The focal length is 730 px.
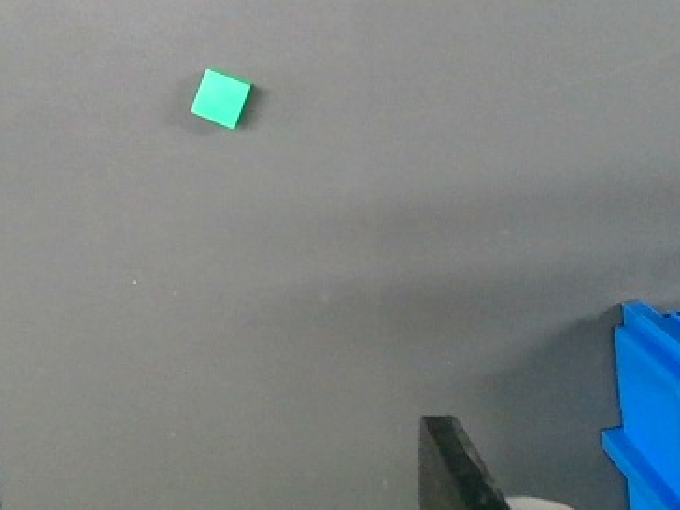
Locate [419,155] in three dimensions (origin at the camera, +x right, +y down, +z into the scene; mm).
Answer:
(62, -80, 583)

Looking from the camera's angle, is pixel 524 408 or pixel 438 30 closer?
pixel 438 30

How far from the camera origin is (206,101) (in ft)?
1.733

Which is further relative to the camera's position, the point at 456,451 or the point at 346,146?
the point at 346,146

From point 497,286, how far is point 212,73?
0.292 meters

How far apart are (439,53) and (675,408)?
0.299 m

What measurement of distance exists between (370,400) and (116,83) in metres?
0.342

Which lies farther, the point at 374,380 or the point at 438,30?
the point at 374,380

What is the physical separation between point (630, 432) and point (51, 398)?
49.3cm

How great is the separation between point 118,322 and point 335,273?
18.8 cm

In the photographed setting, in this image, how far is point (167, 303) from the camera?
0.603 meters

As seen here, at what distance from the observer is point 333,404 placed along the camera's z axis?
25.30 inches

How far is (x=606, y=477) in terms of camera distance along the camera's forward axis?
684 mm

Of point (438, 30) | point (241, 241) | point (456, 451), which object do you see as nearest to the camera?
point (456, 451)

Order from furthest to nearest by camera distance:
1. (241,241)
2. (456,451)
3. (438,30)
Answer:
(241,241), (438,30), (456,451)

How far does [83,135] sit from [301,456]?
1.103ft

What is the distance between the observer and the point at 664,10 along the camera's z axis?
0.564 meters

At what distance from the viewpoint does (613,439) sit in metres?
0.654

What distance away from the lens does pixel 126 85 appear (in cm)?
54.7

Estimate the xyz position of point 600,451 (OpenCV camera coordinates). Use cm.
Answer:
(22.4, 16.9, 67.5)

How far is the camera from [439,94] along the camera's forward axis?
570mm

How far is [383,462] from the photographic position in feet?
2.175

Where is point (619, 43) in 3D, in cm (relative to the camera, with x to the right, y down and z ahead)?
(21.3, -16.3, 56.9)
